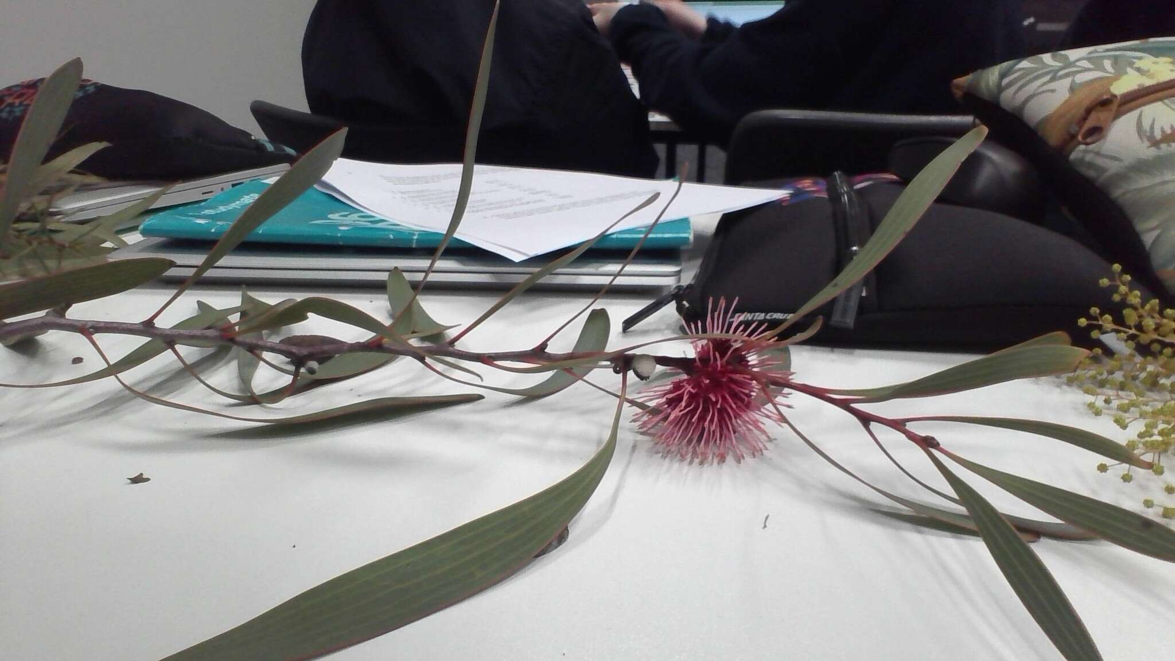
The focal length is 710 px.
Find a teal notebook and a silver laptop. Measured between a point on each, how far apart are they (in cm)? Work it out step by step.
Teal notebook: at (341, 224), depth ≈ 39.9 cm
Silver laptop: at (407, 261), depth ≈ 38.3 cm
Difference in the image plane ≈ 4.7 cm
Depth difference = 39.9 - 38.3 = 1.6 cm
Total distance = √(difference in the image plane² + depth difference²) = √(4.7² + 1.6²) = 5.0 cm
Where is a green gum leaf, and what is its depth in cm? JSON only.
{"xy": [981, 373], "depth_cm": 20.5}
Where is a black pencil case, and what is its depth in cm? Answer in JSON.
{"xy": [910, 282], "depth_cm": 31.2}
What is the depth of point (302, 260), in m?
0.389
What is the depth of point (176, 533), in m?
0.219
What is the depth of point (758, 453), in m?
0.254
